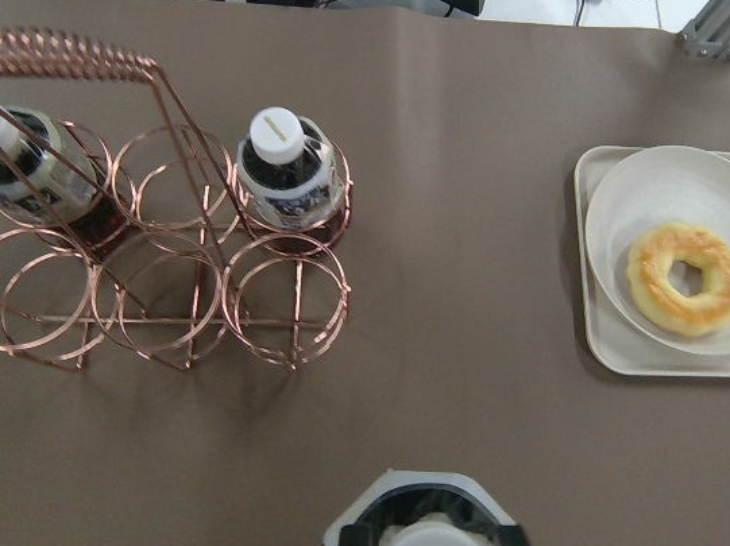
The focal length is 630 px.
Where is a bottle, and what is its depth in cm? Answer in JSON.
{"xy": [285, 161], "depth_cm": 37.2}
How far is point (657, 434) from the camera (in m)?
0.539
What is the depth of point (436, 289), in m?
0.567
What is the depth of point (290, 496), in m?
0.497
